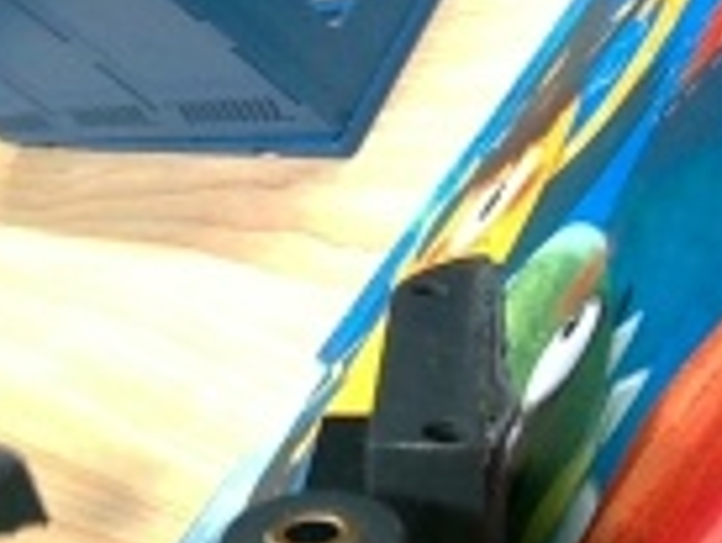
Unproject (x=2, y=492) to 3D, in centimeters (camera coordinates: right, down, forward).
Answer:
(-8.4, 5.3, 28.2)

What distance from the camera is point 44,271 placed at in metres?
0.440

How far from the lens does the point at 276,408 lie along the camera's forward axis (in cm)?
29.4

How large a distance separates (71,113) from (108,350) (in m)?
0.108

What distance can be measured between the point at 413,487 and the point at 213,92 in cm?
28.0

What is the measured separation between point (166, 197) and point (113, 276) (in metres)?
0.032

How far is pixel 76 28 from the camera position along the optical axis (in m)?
0.353

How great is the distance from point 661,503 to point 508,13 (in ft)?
0.815

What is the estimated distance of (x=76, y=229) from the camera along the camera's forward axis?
0.440 m

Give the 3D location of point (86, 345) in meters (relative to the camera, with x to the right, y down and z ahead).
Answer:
(-0.088, 0.025, 0.387)

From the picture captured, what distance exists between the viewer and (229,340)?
1.072ft

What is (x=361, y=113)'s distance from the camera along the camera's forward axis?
0.331m

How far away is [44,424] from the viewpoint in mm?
378

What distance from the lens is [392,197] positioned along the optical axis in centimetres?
30.6

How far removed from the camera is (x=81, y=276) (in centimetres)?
41.6

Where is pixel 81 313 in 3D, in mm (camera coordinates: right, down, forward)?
(-93, 15, 401)
